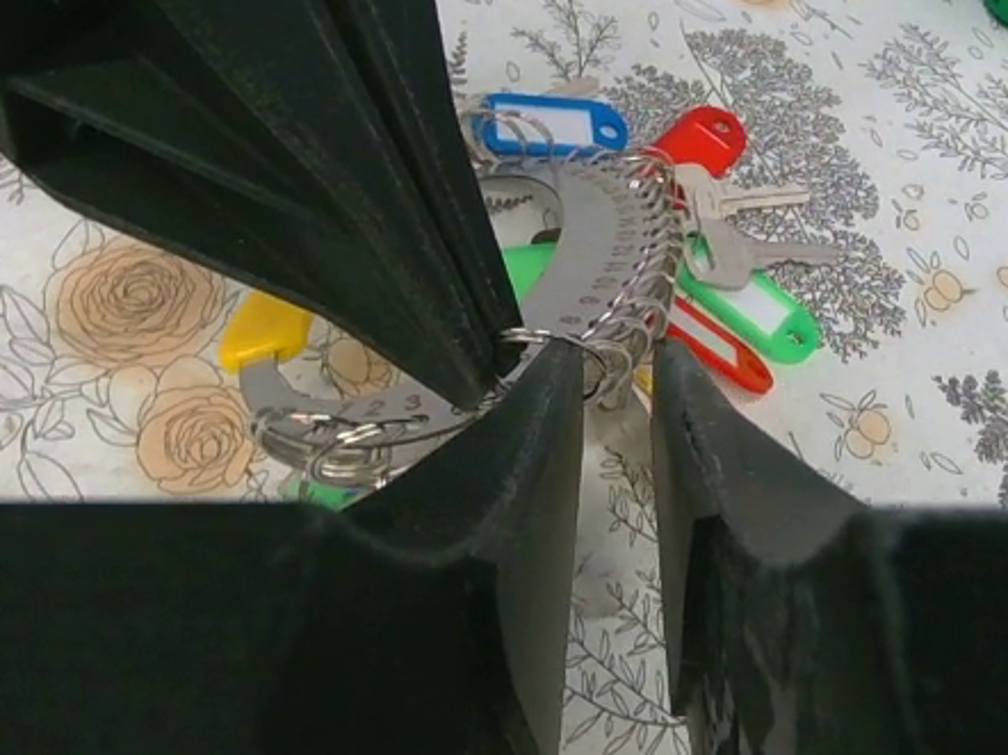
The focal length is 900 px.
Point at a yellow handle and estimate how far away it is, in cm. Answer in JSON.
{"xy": [270, 329], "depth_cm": 19.7}
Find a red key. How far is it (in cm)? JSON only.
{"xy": [710, 137], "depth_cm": 28.1}
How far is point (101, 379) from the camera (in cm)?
20.4
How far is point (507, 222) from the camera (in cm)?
21.1
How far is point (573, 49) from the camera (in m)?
0.298
